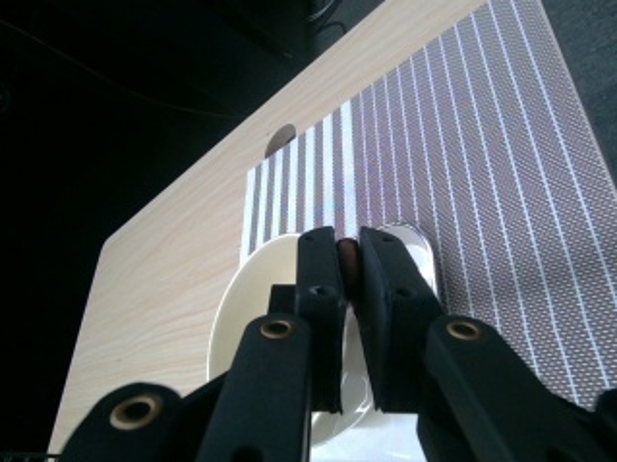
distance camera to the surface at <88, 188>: 1.430 meters
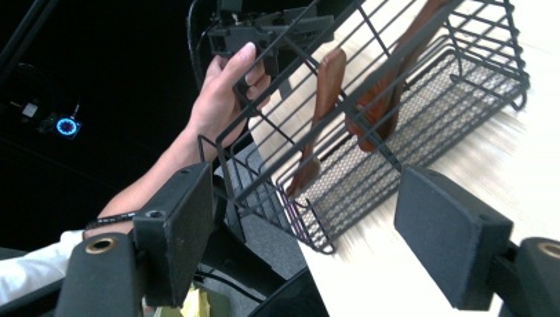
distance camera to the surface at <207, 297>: 1.171 meters
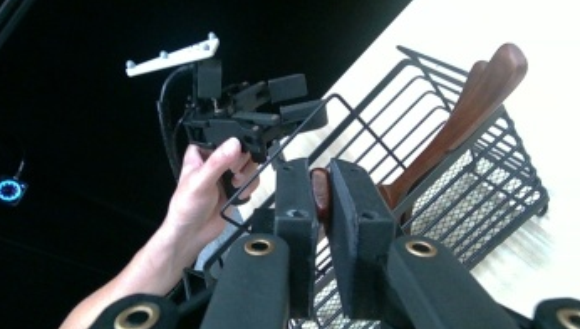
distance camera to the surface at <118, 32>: 0.885 meters
